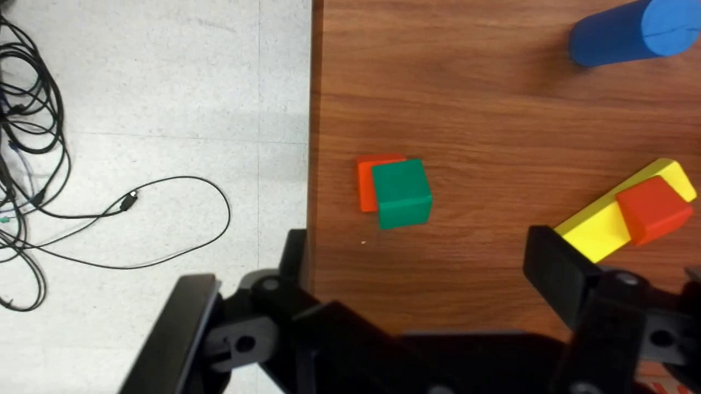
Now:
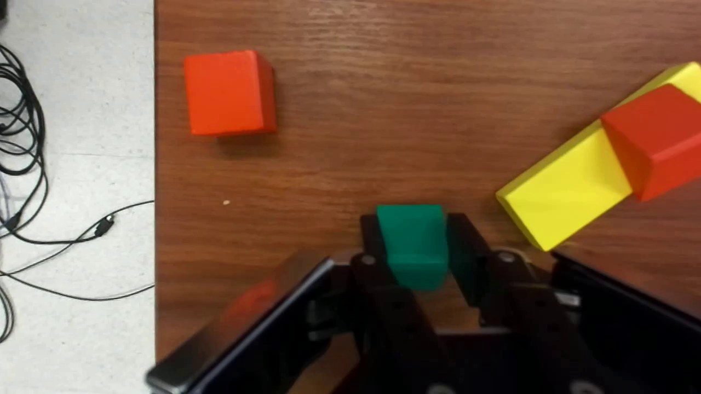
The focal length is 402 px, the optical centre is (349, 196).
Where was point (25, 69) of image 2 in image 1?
[38, 49]
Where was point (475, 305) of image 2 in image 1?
on the gripper
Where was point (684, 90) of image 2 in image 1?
[668, 181]
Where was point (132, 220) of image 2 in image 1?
[155, 195]
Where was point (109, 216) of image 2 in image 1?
[133, 192]
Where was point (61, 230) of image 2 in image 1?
[86, 205]
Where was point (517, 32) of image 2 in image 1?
[564, 134]
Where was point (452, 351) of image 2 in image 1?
on the gripper
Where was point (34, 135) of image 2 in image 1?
[53, 115]
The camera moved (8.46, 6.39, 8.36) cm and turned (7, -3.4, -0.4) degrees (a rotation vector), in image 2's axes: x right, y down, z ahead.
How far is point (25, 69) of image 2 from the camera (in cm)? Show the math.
In image 1: (38, 49)
Lens distortion: small
Corrected for the turn = (38, 49) rotated by (-7, 3.4, 0.4) degrees = (85, 105)
Disparity in x = 85 - 25 = 60 px
Pixels from centre = 85 - 349 = -264 px
Depth = (focal length * move right - pixels from centre * move ahead) / disparity = (402 * 8.46 - (-264) * 8.36) / 60 = (3400.92 - (-2207.04)) / 60 = 5607.96 / 60 = 93.5 cm
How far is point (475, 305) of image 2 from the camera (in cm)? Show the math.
In image 1: it moves with the camera, so can't triangulate
Estimated depth: about 14.0 cm
